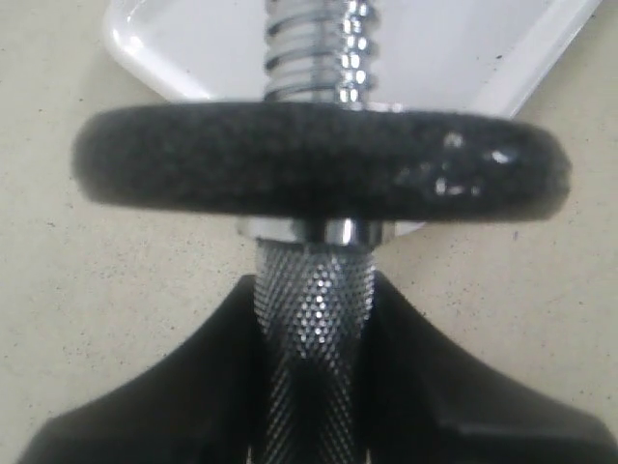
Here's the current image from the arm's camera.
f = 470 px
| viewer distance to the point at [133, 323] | 19.7cm |
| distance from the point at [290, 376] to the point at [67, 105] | 21.1cm |
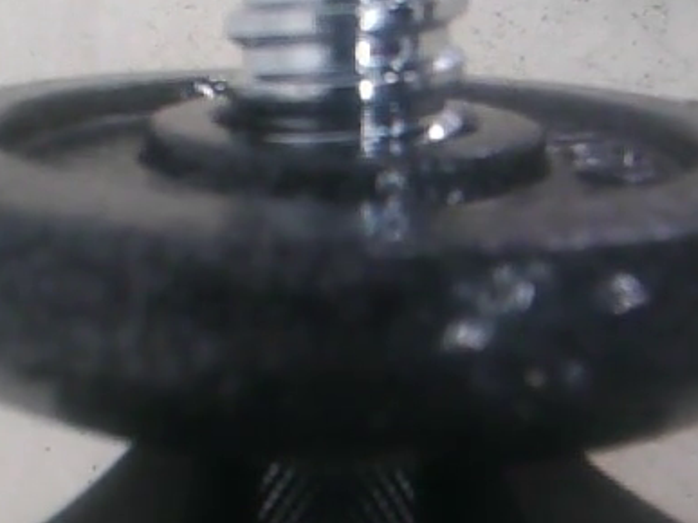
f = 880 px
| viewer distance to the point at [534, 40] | 19.3cm |
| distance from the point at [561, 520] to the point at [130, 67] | 20.3cm |
